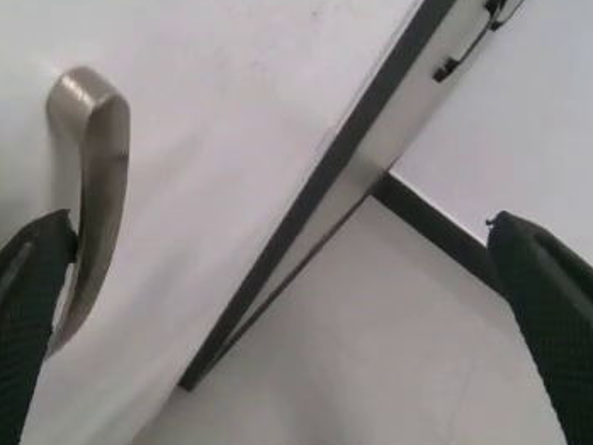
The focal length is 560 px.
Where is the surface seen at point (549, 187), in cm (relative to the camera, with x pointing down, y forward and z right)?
(-7.2, 124.2, 53.5)

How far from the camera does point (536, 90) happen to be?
113.8 centimetres

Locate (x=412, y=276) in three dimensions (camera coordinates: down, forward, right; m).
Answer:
(0.121, 1.246, 0.250)

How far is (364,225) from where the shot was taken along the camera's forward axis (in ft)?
4.254

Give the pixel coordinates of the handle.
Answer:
[92, 158]

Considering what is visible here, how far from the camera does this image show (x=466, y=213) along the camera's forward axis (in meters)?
1.339

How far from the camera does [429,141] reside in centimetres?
128.6

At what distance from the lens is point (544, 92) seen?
3.728 feet

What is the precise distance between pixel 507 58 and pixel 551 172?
26.2 centimetres

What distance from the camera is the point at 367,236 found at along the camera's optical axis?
127.9cm

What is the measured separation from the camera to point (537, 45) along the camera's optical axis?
111.8 cm

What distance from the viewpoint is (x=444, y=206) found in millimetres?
1353
